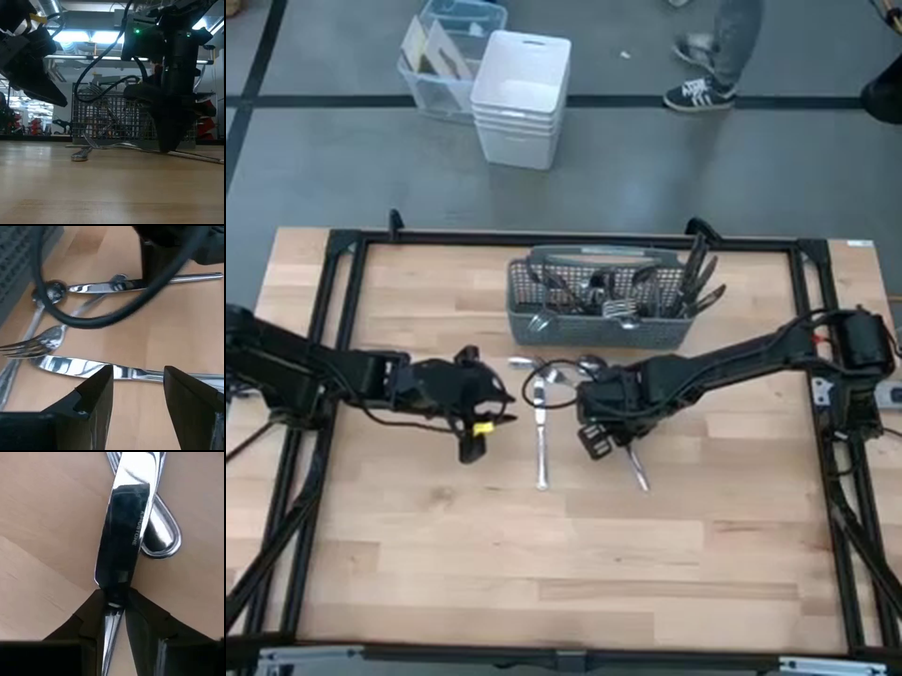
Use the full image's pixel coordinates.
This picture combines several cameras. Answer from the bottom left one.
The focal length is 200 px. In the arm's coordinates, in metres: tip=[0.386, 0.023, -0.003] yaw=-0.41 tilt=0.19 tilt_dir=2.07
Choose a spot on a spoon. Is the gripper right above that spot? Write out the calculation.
Spoon: at (160, 530)
Where the gripper would land: (117, 596)
Gap right in the image ≈ 0.021 m
Gap up in the image ≈ 0.035 m
Image right, in the arm's axes = (cos(yaw), sin(yaw)) = (cos(-0.41), sin(-0.41)) = (0.917, -0.399)
Image up, in the arm's axes = (-sin(yaw), cos(yaw)) = (0.399, 0.917)
Move = gap right × image right + gap up × image up = 0.021 × (0.917, -0.399) + 0.035 × (0.399, 0.917) = (0.033, 0.024) m
New position = tip + move = (0.386, 0.023) + (0.033, 0.024) = (0.419, 0.047) m
Length of the move = √(0.033² + 0.024²) = 0.041 m
Lined up (within 0.02 m)? 0.041 ≥ 0.02, so no
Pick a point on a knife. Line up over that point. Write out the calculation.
Knife: at (123, 526)
Where the gripper would land: (117, 596)
Gap right in the image ≈ 0.002 m
Gap up in the image ≈ 0.038 m
Image right, in the arm's axes = (cos(yaw), sin(yaw)) = (cos(-0.41), sin(-0.41)) = (0.917, -0.399)
Image up, in the arm's axes = (-sin(yaw), cos(yaw)) = (0.399, 0.917)
Move = gap right × image right + gap up × image up = 0.002 × (0.917, -0.399) + 0.038 × (0.399, 0.917) = (0.017, 0.034) m
New position = tip + move = (0.386, 0.023) + (0.017, 0.034) = (0.403, 0.057) m
Length of the move = √(0.017² + 0.034²) = 0.038 m
Lined up before moving (within 0.02 m)? 0.038 ≥ 0.02, so no
